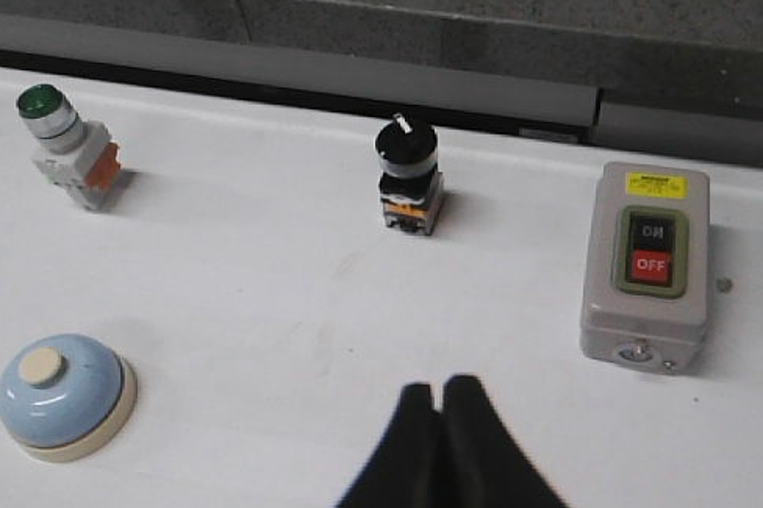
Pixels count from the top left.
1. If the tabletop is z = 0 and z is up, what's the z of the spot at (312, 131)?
0 mm.
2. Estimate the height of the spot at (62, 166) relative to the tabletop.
45 mm.
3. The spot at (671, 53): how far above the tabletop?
88 mm.
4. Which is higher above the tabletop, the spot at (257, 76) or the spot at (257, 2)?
The spot at (257, 2).
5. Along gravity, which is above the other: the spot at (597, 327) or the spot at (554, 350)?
The spot at (597, 327).
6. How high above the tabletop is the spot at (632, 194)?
51 mm.
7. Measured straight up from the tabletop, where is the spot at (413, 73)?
36 mm.
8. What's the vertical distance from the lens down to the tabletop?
369 mm.
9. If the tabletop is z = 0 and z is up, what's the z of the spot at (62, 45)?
19 mm.
